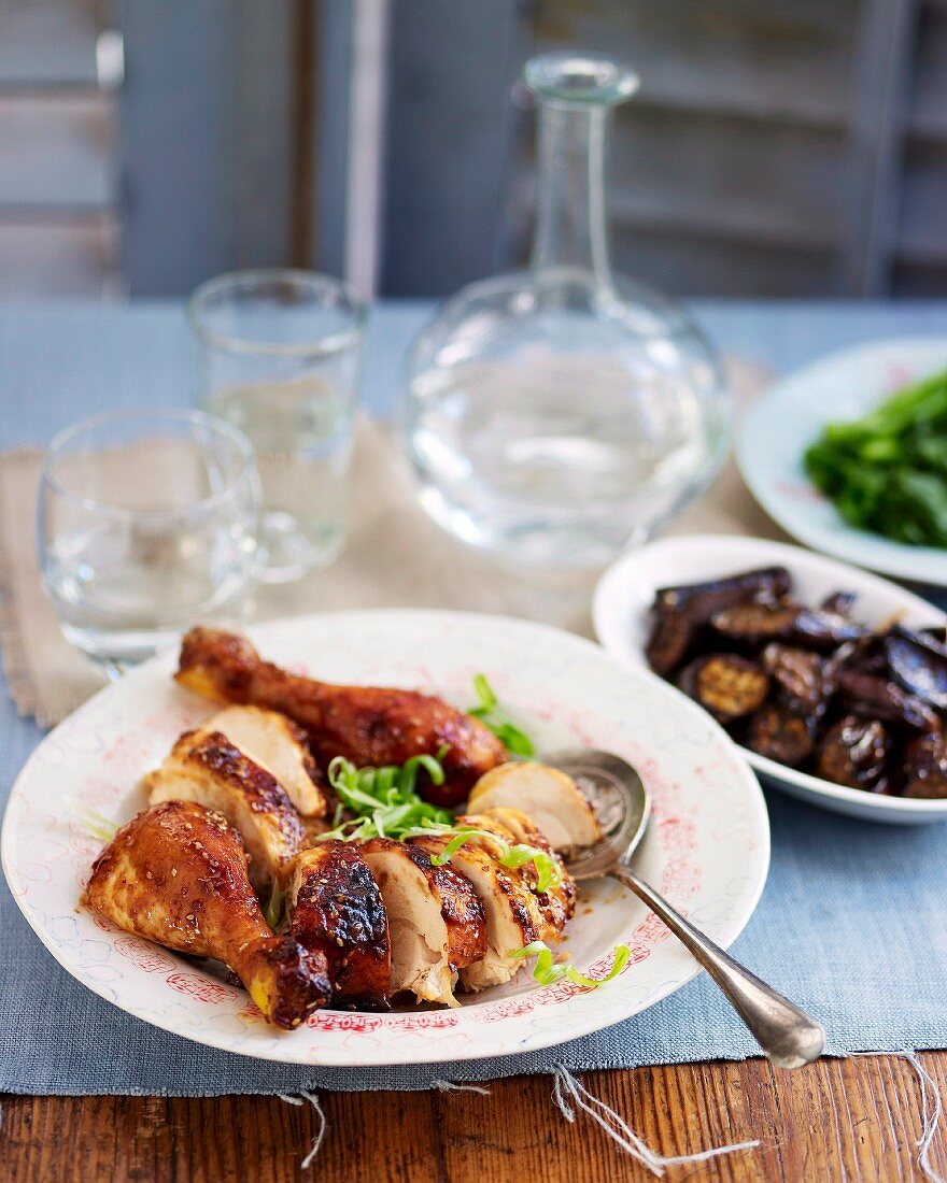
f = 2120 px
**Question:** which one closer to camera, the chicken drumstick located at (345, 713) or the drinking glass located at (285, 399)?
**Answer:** chicken drumstick

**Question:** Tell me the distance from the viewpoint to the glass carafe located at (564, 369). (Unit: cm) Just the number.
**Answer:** 99.2

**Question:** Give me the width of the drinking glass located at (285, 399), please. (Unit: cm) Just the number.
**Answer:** 6.7

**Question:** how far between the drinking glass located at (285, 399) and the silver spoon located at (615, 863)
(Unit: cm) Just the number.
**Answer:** 30.1

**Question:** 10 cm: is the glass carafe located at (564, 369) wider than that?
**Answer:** Yes.

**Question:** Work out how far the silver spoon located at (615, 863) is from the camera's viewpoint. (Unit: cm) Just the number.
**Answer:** 72.5

